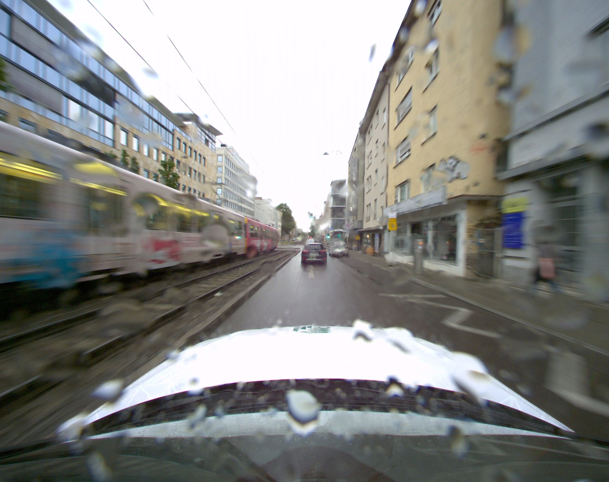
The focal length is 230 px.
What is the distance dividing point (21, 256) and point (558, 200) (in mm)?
12199

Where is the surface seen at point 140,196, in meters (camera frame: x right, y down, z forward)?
(-5.22, -1.31, 7.09)

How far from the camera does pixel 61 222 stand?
4756 millimetres

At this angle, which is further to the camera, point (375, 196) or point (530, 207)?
point (375, 196)

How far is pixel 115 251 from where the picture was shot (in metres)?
6.10

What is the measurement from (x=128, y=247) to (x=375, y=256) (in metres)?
20.0

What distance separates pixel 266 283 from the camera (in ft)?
27.5

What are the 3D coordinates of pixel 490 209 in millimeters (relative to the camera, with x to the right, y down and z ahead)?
(7307, -1187, 9179)

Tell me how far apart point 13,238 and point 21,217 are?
0.39 metres

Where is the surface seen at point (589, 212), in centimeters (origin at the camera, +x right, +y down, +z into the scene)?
(628, -60, 510)

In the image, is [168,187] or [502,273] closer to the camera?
[502,273]

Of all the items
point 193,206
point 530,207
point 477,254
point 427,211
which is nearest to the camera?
point 530,207

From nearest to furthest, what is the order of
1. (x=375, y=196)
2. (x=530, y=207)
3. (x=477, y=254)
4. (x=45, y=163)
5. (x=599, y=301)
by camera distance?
1. (x=45, y=163)
2. (x=599, y=301)
3. (x=530, y=207)
4. (x=477, y=254)
5. (x=375, y=196)

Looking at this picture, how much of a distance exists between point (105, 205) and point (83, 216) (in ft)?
2.15

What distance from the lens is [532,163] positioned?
6.16 metres

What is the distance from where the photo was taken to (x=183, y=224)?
365 inches

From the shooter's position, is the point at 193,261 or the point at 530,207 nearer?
the point at 530,207

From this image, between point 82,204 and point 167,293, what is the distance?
9.78 ft

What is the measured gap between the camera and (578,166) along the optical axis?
532cm

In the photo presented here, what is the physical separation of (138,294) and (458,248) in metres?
11.4

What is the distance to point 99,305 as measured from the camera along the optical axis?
5.32 metres

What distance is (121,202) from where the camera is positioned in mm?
6300

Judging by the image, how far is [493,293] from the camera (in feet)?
20.4
